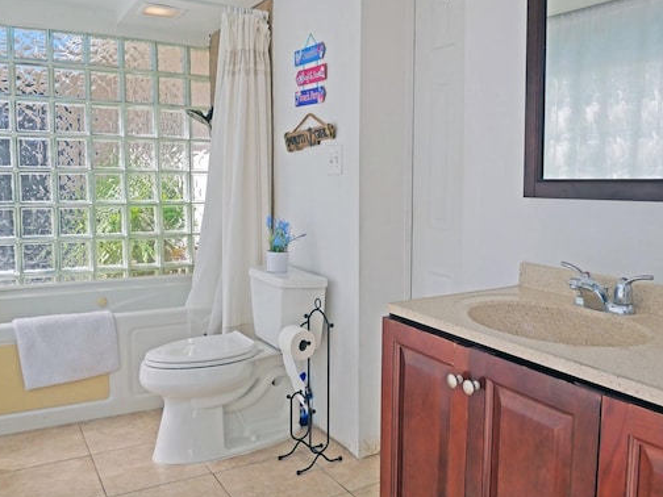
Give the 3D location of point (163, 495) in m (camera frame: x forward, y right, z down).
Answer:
(2.33, -0.63, 0.92)

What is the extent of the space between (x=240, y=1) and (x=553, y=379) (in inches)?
113

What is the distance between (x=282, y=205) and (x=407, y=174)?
33.2 inches

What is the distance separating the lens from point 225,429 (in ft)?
8.95

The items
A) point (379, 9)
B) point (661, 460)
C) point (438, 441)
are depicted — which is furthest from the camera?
point (379, 9)

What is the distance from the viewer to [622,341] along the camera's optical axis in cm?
132

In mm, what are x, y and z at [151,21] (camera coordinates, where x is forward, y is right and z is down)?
(3626, -1057, -1340)

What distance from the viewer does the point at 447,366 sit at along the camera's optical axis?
130 cm

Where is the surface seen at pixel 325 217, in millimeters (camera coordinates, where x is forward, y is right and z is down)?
(2774, -26, -141)

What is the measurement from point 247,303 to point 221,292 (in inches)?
6.8

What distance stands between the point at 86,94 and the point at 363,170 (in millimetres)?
2037

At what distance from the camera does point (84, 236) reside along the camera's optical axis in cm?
370

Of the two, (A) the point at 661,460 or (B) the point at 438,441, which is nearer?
(A) the point at 661,460

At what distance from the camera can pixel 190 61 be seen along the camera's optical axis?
3934mm

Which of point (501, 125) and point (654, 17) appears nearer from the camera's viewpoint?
point (654, 17)

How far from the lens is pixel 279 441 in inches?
109

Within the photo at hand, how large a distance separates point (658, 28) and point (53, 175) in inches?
128

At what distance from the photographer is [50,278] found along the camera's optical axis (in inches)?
143

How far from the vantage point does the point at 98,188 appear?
3.71 meters

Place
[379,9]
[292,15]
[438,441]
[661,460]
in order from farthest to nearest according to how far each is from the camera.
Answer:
[292,15]
[379,9]
[438,441]
[661,460]

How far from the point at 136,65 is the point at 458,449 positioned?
330 cm

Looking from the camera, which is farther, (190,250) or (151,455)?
(190,250)

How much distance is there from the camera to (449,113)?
236 cm
